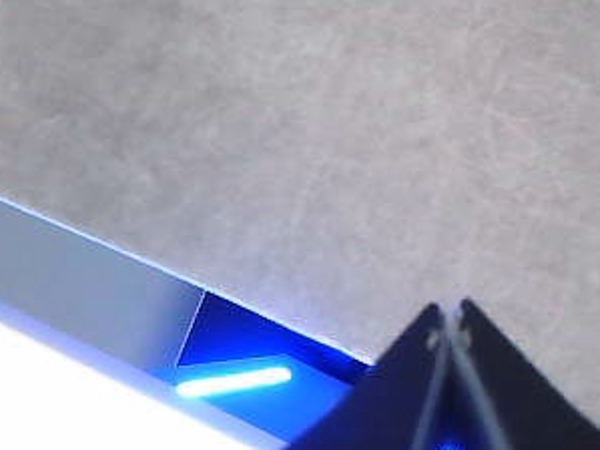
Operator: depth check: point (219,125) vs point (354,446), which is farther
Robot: point (219,125)
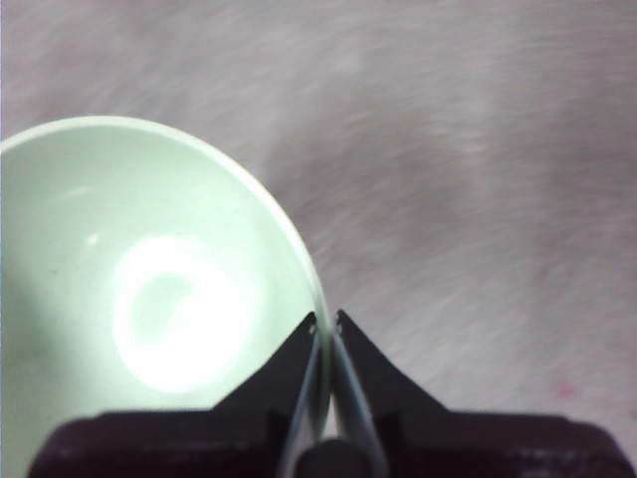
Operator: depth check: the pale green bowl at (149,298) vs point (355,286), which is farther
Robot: point (355,286)
